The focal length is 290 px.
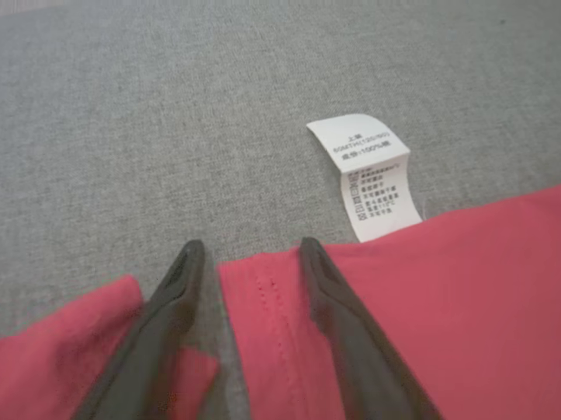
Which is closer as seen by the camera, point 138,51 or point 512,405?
point 512,405

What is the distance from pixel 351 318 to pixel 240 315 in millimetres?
35

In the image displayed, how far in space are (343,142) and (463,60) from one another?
0.280ft

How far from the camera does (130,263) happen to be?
9.4 centimetres

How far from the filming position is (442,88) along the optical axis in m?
0.138

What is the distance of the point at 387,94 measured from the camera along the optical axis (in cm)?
13.4

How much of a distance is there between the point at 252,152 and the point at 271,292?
5.6cm

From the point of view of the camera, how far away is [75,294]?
0.292ft

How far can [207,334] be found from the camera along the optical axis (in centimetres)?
8.9

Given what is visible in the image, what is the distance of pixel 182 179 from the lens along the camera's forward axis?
0.108 m

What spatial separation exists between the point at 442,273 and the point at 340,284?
0.140ft

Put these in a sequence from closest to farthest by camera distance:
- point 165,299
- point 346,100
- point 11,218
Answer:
point 165,299, point 11,218, point 346,100

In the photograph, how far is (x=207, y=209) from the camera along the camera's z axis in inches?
4.10

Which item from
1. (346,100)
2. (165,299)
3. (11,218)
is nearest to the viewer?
(165,299)

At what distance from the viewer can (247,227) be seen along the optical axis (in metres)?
0.103

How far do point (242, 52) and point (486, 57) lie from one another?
121 millimetres

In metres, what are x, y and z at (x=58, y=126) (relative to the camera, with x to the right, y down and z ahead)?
(-0.095, -0.036, 0.113)

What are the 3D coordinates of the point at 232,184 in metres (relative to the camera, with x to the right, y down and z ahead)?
(-0.019, -0.010, 0.109)

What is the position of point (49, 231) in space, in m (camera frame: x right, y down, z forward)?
(-0.085, 0.008, 0.096)

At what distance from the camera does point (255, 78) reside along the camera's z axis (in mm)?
131

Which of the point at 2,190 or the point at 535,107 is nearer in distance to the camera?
the point at 2,190

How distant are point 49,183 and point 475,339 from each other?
16.3 cm

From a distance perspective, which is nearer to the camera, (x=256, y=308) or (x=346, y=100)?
(x=256, y=308)
